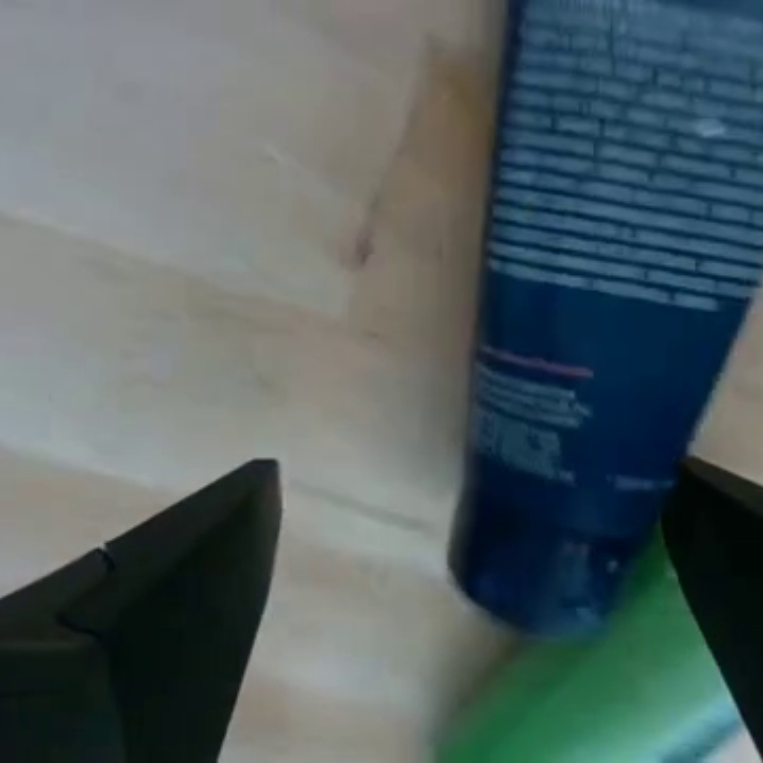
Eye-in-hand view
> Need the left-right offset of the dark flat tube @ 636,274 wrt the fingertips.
16 millimeters to the right
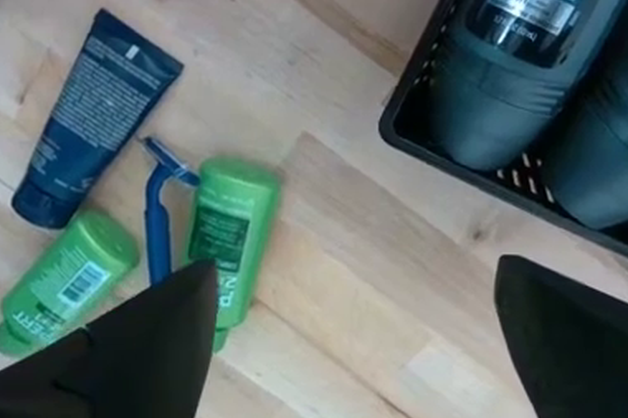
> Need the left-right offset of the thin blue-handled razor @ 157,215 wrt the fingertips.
85 millimeters to the left
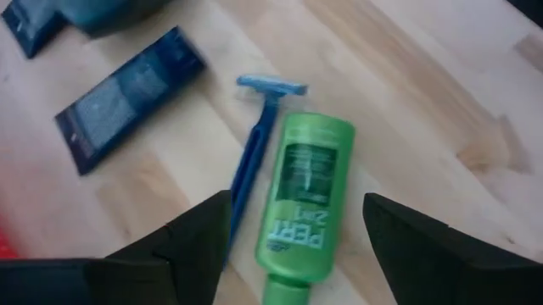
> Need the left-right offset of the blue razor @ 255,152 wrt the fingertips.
21 millimeters to the left
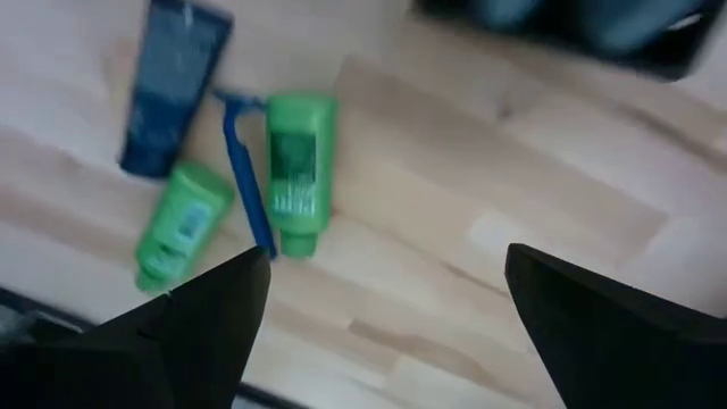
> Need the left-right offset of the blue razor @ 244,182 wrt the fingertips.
79 millimeters to the left
